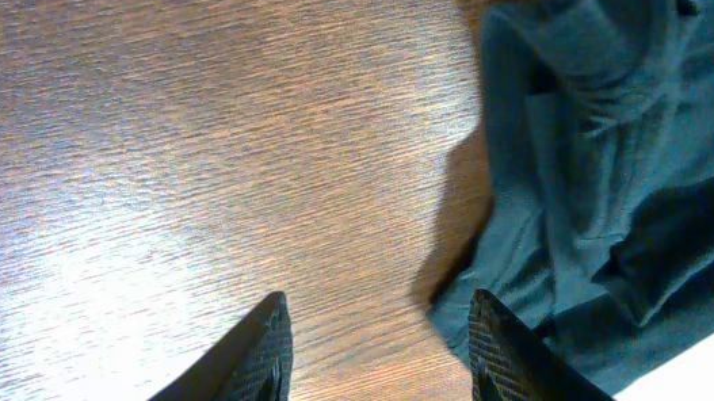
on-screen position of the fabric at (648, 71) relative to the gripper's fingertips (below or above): Above.
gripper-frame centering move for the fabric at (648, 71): Right 8.0 cm; up 3.8 cm.
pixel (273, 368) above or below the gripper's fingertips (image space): Below.
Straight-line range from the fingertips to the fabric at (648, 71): 10.5 cm.
